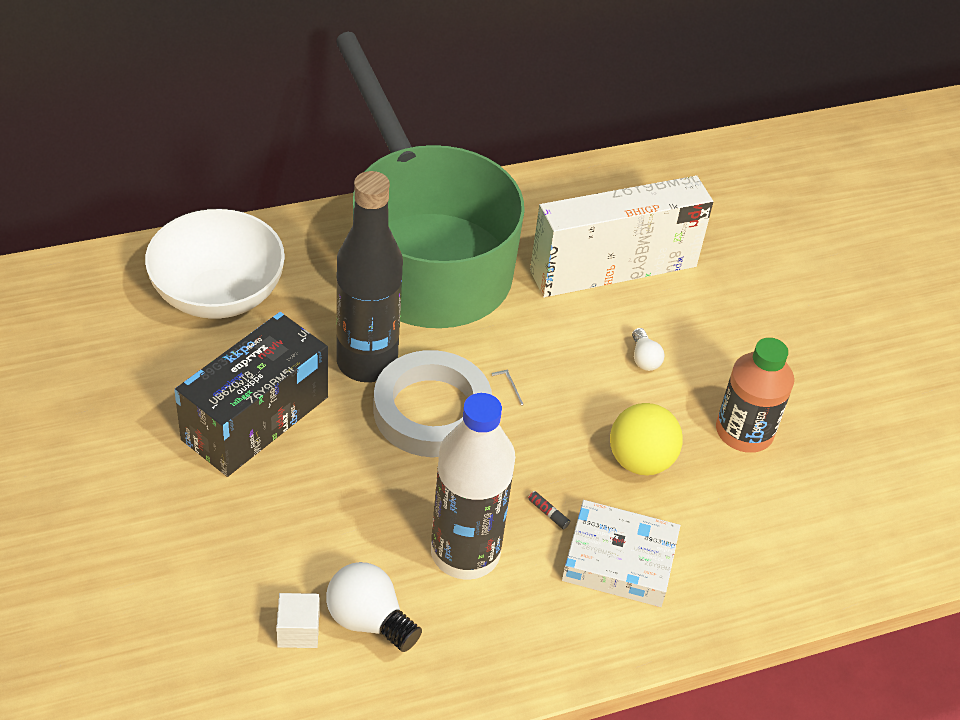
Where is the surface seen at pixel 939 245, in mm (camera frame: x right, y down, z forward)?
(502, -125, 1617)

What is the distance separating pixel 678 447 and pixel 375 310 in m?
0.303

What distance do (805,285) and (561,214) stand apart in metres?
0.287

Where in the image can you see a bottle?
(368, 285)

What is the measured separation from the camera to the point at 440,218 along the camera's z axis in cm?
158.0

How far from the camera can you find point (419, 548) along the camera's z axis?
1.307m

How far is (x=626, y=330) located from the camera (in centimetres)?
149.8

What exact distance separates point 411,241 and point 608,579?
18.01 inches

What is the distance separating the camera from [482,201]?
155.0 cm

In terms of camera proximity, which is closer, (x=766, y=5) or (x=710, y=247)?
(x=710, y=247)

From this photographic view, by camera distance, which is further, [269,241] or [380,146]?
[380,146]

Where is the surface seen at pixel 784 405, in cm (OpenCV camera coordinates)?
(28.1, 4.2, 136.8)

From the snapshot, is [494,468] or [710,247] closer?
[494,468]

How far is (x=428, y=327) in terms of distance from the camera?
1.480 metres

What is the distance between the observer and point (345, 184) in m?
1.850

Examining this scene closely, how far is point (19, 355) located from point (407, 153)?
43.1 centimetres

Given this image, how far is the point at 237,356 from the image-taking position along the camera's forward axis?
52.68 inches

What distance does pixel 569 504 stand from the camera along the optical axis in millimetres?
1350
